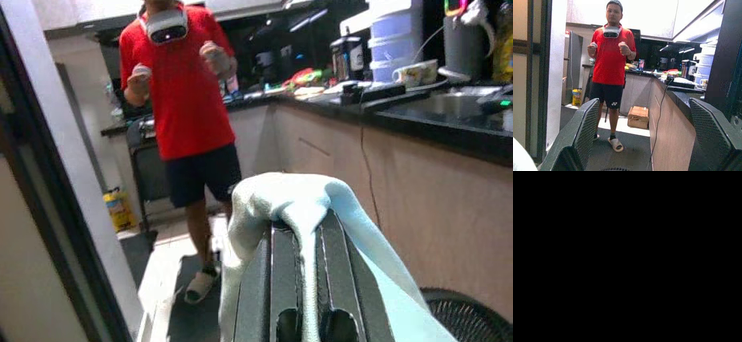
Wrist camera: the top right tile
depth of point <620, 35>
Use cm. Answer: 144 centimeters
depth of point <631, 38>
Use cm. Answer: 149 centimeters
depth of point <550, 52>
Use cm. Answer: 119 centimeters
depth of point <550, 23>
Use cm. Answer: 111 centimeters
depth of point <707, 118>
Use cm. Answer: 9 centimeters
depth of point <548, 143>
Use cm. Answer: 136 centimeters
